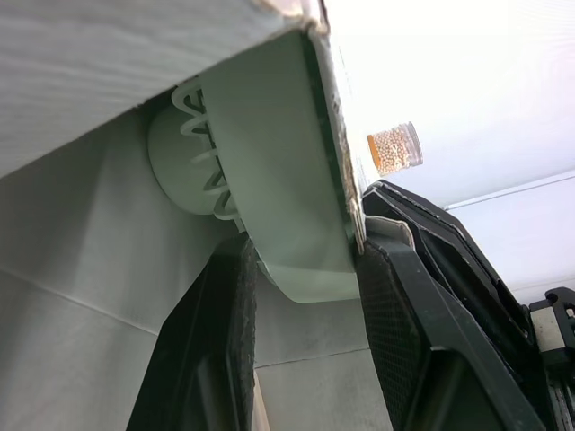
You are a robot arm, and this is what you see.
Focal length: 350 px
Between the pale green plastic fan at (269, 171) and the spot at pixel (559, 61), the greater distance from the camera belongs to the spot at pixel (559, 61).
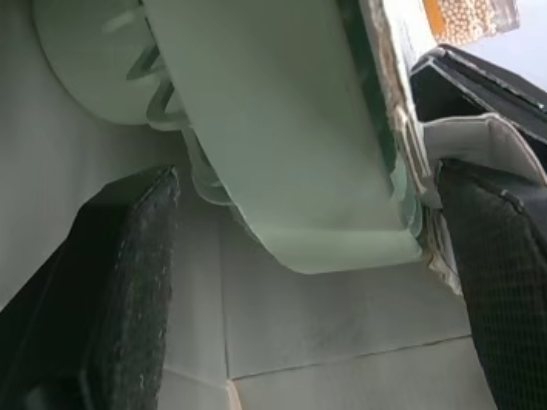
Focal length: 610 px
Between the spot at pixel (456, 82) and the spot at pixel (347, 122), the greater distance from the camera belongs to the spot at pixel (456, 82).
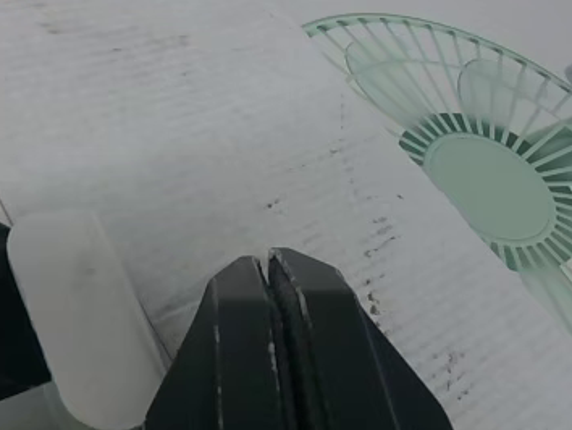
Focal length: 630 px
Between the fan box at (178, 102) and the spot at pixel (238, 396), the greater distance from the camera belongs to the fan box at (178, 102).
